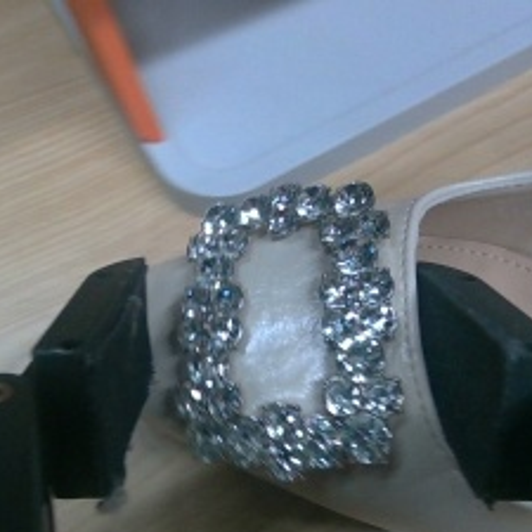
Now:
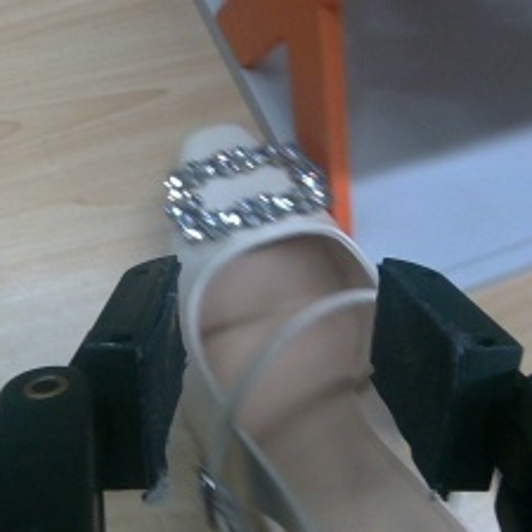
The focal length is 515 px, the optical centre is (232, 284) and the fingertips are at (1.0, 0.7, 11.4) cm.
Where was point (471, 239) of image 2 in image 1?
[335, 93]
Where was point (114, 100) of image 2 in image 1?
out of view
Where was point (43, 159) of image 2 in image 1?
out of view
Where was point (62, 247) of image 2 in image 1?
out of view
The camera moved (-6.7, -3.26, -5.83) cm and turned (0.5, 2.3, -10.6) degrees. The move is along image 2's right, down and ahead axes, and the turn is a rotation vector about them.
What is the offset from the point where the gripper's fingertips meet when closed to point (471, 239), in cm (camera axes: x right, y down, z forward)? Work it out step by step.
Match in image 1: (335, 93)
Lens distortion: small
With the camera's turn undone = (335, 93) rotated by (-0.5, -2.3, 10.6) degrees = (346, 120)
Parallax in x = 346 - 471 = -125 px
Pixels from centre = 346 - 232 = 114 px
Depth = (focal length * move right - pixels from centre * move ahead) / parallax = (515 * (-6.7) - 114 * (-5.83)) / (-125) = (-3450.5 - (-664.62)) / (-125) = -2785.88 / (-125) = 22.3 cm
Right of the camera = (x - centre x) * depth / focal length = (471 - 232) * 22.3 / 515 = 10.3 cm
Down from the camera = (y - centre y) * depth / focal length = (239 - 284) * 22.3 / 515 = -1.9 cm
From the fingertips = (right, down, depth) - fingertips = (10.3, -1.9, 22.3) - (1.0, 0.7, 11.4) = (9.3, -2.6, 10.9) cm
Between the fingers? no
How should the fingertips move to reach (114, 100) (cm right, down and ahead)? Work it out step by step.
Match in image 1: out of view, so can't triangulate
Estimated depth: about 25.3 cm
Right of the camera = (x - centre x) * depth / focal length = (114 - 232) * 25.3 / 515 = -5.8 cm
Down from the camera = (y - centre y) * depth / focal length = (100 - 284) * 25.3 / 515 = -9.0 cm
From the fingertips = (right, down, depth) - fingertips = (-5.8, -9.0, 25.3) - (1.0, 0.7, 11.4) = (-6.8, -9.7, 13.9) cm
Between the fingers? no
